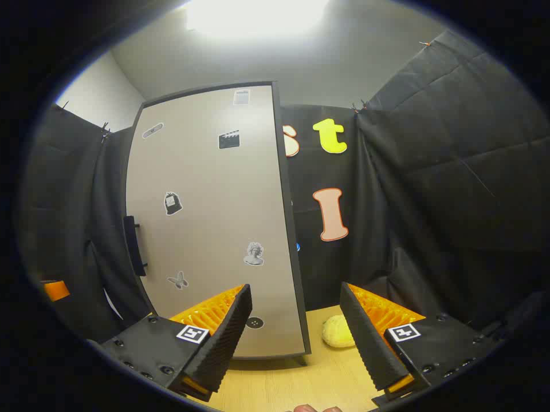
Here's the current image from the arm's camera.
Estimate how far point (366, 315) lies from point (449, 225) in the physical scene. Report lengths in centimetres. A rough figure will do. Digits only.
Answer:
76
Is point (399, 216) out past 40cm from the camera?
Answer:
Yes
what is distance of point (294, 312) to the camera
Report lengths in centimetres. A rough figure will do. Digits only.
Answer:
34
